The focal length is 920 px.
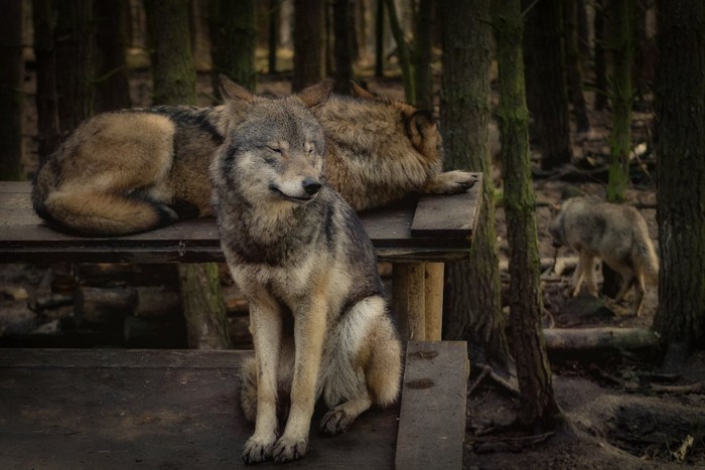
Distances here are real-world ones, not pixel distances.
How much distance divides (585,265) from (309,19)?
19.6 feet

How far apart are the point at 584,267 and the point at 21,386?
22.0ft

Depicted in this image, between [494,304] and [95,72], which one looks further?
[95,72]

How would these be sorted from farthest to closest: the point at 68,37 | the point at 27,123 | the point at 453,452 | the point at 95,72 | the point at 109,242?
1. the point at 27,123
2. the point at 95,72
3. the point at 68,37
4. the point at 109,242
5. the point at 453,452

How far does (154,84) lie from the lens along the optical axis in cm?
799

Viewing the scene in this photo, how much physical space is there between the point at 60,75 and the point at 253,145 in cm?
693

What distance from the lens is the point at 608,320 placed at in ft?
31.1

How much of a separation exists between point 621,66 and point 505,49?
3.70 metres

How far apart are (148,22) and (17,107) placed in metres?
3.79

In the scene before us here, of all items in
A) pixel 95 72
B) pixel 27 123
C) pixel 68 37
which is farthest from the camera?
pixel 27 123

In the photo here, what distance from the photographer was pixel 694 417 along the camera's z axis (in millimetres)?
7172

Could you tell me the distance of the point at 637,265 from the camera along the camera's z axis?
31.0ft

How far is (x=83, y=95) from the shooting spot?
10023mm

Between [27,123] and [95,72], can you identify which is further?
[27,123]

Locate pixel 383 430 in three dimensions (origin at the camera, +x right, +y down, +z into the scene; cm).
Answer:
(14, 87, 411)

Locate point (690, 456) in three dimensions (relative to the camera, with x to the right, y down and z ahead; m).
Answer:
(2.46, 1.61, 6.73)

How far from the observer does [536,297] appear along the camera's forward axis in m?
6.98

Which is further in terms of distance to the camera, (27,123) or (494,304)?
(27,123)

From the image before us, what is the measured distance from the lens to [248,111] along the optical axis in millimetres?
3969

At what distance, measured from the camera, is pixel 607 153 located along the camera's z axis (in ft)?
47.7

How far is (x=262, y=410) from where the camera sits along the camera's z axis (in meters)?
3.89

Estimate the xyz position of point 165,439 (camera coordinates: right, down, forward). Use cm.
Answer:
(-83, 91, 411)

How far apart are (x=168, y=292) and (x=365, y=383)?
4.60m
